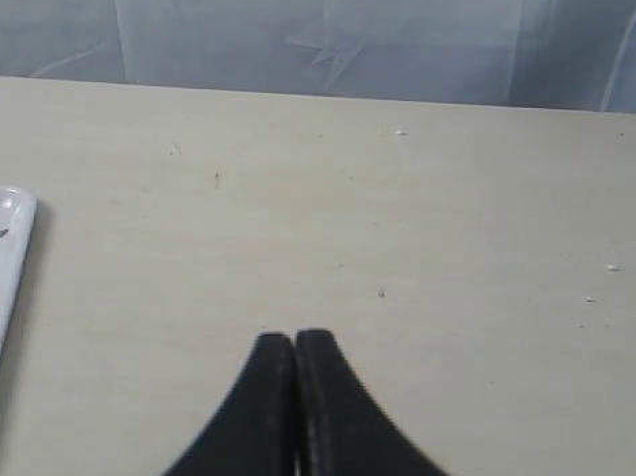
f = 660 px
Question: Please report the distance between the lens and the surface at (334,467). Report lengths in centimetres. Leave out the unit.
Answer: 7.6

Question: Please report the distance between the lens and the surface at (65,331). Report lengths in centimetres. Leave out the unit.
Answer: 37.7

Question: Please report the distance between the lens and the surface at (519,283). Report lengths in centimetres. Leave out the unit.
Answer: 43.8

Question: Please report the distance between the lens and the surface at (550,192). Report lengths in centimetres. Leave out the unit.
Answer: 53.8

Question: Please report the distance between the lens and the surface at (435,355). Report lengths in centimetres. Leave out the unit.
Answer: 38.2

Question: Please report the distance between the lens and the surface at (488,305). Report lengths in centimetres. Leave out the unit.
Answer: 41.9

